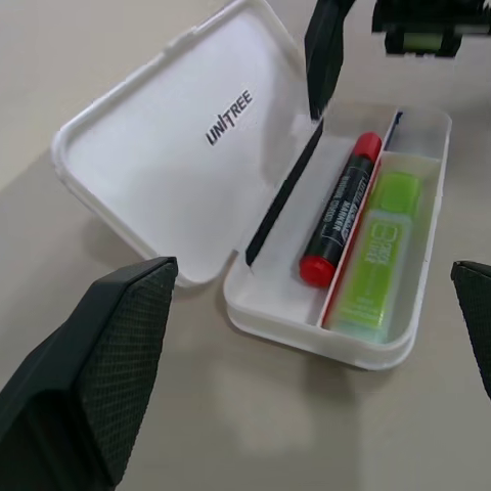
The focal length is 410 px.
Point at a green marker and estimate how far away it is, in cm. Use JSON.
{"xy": [361, 316], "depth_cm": 17.7}
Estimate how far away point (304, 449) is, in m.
0.15
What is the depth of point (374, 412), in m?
0.15
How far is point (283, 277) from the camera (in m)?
0.21
